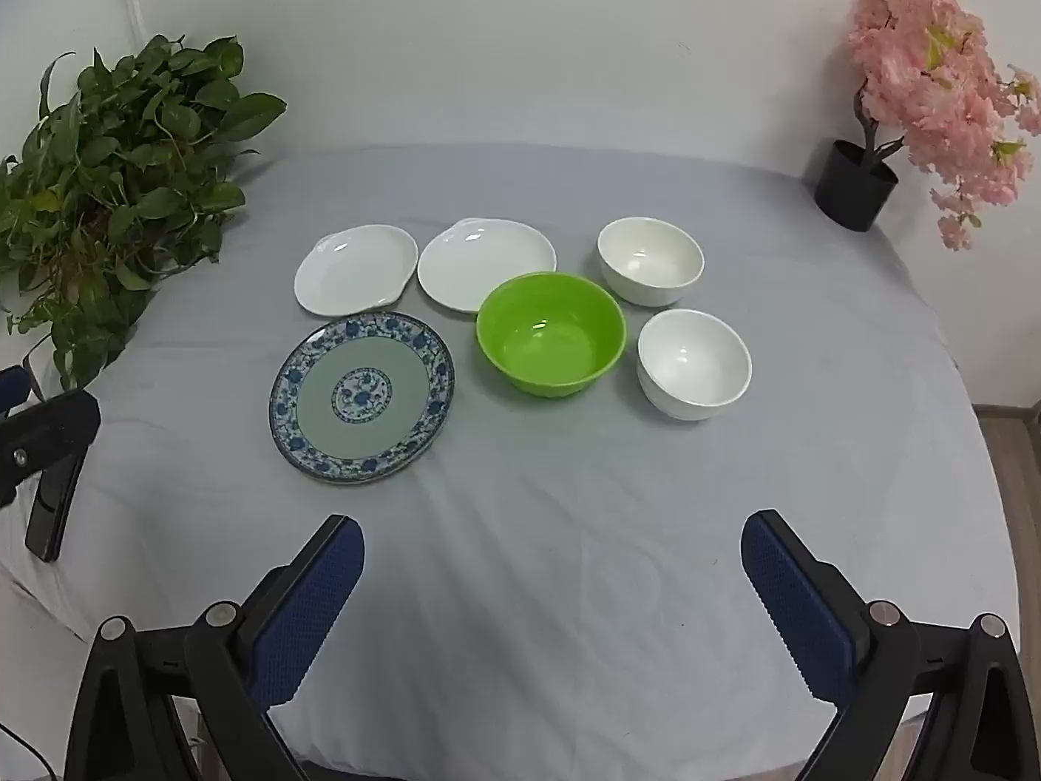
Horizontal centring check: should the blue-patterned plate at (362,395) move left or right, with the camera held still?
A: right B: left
A

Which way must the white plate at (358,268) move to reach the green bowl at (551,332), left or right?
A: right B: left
A

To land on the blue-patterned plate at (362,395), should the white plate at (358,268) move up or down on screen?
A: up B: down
B

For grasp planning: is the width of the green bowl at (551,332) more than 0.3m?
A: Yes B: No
B

